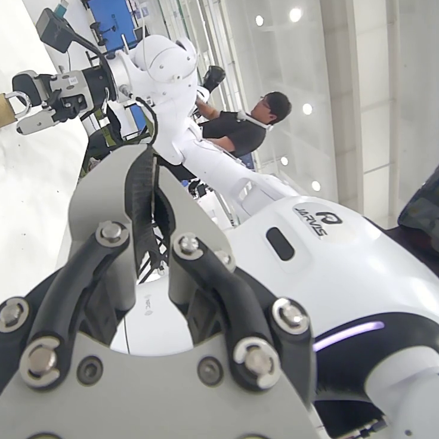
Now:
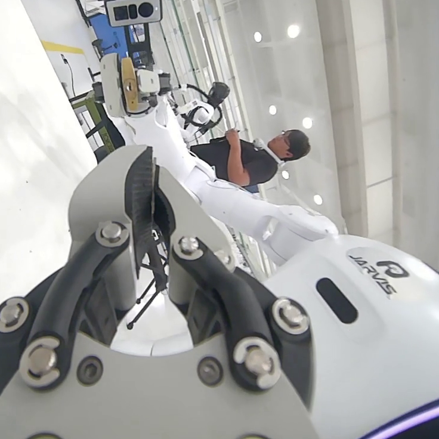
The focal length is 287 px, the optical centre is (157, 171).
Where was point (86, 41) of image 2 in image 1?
[83, 24]
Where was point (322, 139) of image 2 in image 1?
[321, 125]
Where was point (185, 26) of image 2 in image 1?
[186, 9]
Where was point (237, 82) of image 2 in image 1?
[237, 67]
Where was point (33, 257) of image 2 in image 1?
[22, 205]
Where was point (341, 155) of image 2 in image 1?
[339, 141]
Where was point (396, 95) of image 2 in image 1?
[395, 80]
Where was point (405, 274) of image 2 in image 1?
[338, 221]
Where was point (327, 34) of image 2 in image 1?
[328, 18]
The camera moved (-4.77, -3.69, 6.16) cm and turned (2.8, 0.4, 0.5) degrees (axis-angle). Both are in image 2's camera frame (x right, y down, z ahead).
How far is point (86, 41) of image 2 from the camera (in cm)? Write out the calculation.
Match in image 1: (83, 24)
Lens distortion: small
Corrected for the turn = (83, 24) rotated by (-2.8, -0.4, -0.5) degrees = (81, 42)
Parallax in x = 81 − 86 = -5 px, too small to triangulate
Depth ≈ 497.2 cm
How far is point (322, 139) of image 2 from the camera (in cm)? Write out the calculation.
Match in image 1: (321, 125)
Lens distortion: small
Corrected for the turn = (321, 125) rotated by (-2.8, -0.4, -0.5) degrees = (317, 138)
Parallax in x = 317 − 322 = -5 px, too small to triangulate
Depth ≈ 456.3 cm
